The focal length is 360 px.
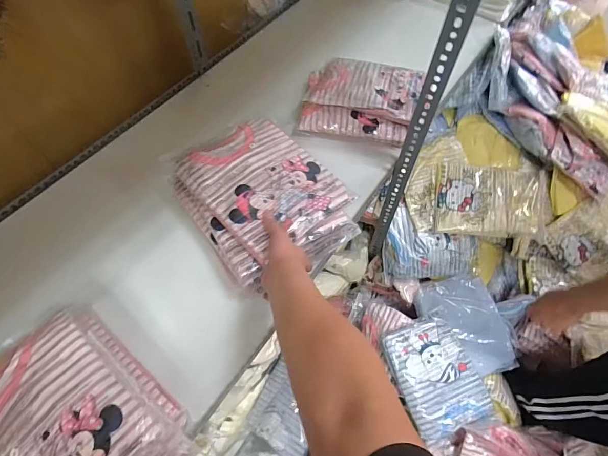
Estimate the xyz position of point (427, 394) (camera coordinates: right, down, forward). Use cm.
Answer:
(32.1, 42.8, 91.1)

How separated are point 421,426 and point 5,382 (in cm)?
84.6

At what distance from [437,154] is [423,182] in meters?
0.096

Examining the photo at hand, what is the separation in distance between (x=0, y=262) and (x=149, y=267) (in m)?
0.271

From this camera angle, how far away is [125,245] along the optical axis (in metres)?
0.751

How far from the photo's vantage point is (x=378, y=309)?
1.032m

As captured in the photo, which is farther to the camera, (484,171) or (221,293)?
(484,171)

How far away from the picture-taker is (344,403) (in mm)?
310

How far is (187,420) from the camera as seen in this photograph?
1.880 feet

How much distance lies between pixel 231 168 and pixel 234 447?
0.857m

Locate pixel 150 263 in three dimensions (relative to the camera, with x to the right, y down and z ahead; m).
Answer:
(-0.311, 0.071, 0.749)

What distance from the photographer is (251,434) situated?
1.094m

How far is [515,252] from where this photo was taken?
108.1 centimetres

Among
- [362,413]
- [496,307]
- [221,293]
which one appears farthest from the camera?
[496,307]

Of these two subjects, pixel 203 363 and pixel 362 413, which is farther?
pixel 203 363

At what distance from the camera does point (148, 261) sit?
2.459ft

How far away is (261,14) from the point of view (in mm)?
1117

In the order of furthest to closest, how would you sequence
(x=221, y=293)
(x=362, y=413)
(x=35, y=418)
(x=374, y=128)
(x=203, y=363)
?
(x=374, y=128) → (x=221, y=293) → (x=203, y=363) → (x=35, y=418) → (x=362, y=413)

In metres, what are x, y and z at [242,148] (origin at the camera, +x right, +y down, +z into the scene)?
(-0.119, -0.154, 0.706)

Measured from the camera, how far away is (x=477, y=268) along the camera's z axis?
1.070 meters

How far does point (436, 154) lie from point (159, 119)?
78.8 cm

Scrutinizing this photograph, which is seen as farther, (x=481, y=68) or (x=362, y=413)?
(x=481, y=68)

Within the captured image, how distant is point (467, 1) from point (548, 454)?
970 millimetres
